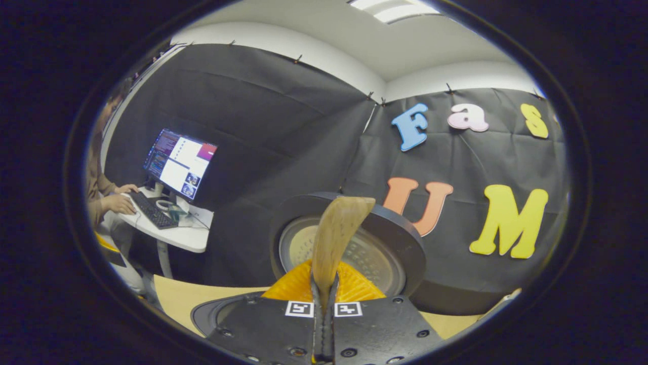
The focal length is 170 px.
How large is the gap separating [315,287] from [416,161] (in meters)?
0.89

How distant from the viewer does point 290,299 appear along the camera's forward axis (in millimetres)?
79

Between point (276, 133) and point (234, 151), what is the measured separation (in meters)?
0.32

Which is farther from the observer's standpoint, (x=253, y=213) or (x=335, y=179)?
(x=335, y=179)

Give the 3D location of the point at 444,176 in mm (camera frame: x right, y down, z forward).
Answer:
(563, -109, 612)

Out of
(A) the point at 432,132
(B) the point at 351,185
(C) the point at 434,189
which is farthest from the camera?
(B) the point at 351,185

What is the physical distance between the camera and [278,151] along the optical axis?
93.9cm

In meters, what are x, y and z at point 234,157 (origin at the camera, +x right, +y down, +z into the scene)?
(-0.579, -0.302, 0.968)

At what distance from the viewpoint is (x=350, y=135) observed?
110.4 centimetres

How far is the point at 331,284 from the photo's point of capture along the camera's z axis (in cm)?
9.9

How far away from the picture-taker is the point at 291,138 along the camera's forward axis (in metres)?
0.95

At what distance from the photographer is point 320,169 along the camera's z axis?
1022 millimetres

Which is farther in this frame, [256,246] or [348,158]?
[348,158]

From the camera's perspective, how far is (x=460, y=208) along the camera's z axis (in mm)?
502

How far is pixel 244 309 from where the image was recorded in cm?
5.7

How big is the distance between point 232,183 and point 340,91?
1.07 metres

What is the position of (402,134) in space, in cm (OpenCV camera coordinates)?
(51.2, -45.3, 90.2)

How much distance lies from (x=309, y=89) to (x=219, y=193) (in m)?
1.02

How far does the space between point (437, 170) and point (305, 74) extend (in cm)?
117.4

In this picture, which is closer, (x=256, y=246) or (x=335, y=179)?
(x=256, y=246)

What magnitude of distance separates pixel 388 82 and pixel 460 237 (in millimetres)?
2000

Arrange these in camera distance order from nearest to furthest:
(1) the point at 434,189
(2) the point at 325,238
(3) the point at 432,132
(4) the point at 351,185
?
(2) the point at 325,238 → (1) the point at 434,189 → (3) the point at 432,132 → (4) the point at 351,185

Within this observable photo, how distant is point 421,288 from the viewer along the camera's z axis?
0.48 meters
